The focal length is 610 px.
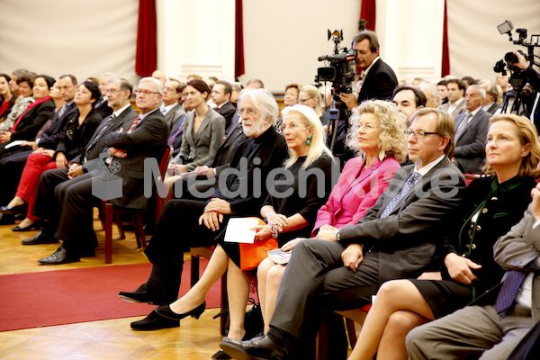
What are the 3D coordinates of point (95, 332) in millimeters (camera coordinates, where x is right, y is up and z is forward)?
(-942, -825, 3307)

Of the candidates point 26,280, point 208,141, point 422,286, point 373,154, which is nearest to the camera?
point 422,286

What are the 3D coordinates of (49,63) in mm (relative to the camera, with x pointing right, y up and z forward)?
(-3290, 1743, 9141)

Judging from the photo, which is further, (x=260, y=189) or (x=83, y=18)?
(x=83, y=18)

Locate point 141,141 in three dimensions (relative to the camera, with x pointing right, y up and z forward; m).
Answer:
(-1.00, 0.30, 4.76)

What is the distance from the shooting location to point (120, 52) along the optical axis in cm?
940

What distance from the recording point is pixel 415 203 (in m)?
2.55

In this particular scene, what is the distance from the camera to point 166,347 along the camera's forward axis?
10.3 ft

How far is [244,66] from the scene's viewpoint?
32.3ft

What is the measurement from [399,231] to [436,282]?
300 mm

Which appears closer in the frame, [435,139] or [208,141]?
[435,139]

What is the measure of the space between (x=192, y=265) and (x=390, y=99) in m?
1.76

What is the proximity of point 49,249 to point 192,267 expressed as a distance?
84.1 inches

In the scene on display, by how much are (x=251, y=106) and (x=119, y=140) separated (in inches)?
62.8

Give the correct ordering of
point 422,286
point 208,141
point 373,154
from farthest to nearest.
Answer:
point 208,141 > point 373,154 > point 422,286

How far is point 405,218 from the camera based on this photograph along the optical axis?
8.34 feet

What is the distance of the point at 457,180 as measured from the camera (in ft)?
8.36

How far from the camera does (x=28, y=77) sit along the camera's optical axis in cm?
734

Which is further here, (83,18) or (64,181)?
(83,18)

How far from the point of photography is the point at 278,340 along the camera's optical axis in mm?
2496

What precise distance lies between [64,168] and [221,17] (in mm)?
3765

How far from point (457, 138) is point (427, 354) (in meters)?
4.31

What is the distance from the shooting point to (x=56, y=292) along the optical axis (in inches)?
157
